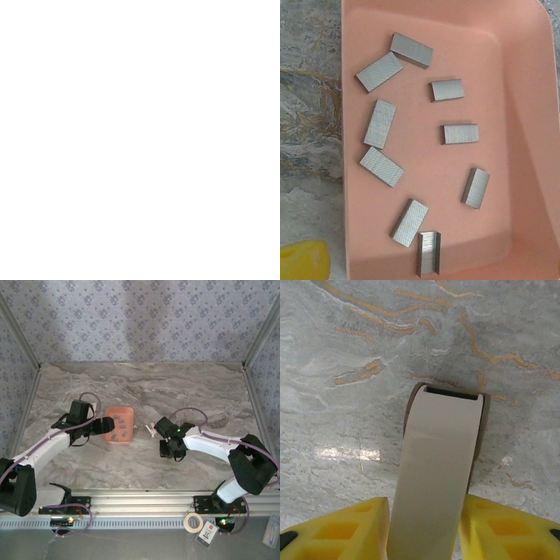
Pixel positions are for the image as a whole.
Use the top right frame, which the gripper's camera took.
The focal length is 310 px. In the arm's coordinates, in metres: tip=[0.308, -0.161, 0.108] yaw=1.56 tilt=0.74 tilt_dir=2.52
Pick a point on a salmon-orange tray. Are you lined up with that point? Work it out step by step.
Salmon-orange tray: at (529, 111)
Going straight down, the gripper lands at: (370, 224)
Offset right in the image ≈ 0.101 m
Offset up in the image ≈ 0.072 m
Image right, in the arm's axes = (cos(yaw), sin(yaw)) = (cos(1.56), sin(1.56)) = (0.011, 1.000)
Image up, in the arm's axes = (-sin(yaw), cos(yaw)) = (-1.000, 0.011)
Move = offset right × image right + offset up × image up = 0.101 × (0.011, 1.000) + 0.072 × (-1.000, 0.011) = (-0.071, 0.102) m
Target = tip + move = (0.308, -0.161) + (-0.071, 0.102) = (0.237, -0.059) m
Length of the move = √((-0.071)² + 0.102²) = 0.124 m
Lined up (within 0.02 m)? 0.124 ≥ 0.02, so no
